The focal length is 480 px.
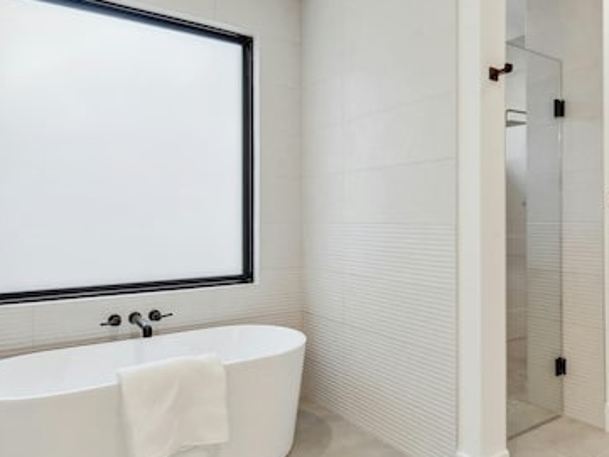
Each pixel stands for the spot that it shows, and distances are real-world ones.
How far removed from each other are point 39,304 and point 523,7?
3443 millimetres

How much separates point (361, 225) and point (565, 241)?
1.16 m

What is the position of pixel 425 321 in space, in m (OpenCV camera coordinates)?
(0.56, 0.43, 2.21)

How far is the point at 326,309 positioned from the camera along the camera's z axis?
290 cm

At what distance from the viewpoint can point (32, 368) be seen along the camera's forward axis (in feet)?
7.02

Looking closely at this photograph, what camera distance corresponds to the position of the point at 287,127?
9.95 ft

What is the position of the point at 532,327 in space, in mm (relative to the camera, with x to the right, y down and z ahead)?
(1293, 564, 2715)

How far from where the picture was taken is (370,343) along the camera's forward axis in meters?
2.55

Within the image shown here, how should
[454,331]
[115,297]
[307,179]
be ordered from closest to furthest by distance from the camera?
[454,331] → [115,297] → [307,179]

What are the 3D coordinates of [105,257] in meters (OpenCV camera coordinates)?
(-1.06, 0.15, 2.52)

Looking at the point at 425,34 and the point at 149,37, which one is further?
the point at 149,37

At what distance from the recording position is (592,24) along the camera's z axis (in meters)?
2.54

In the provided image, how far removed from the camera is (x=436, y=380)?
2.16 metres

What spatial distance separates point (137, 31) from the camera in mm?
2608

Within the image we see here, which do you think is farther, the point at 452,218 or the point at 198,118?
the point at 198,118

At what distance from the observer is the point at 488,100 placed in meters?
1.97

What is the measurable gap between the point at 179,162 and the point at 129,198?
1.18ft

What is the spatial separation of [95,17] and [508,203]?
94.3 inches

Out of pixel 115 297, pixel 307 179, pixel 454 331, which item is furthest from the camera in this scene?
pixel 307 179

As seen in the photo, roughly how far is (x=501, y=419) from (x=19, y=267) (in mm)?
2314

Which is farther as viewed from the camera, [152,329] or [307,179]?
[307,179]

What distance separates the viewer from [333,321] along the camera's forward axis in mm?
2841

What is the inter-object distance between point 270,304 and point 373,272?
77cm
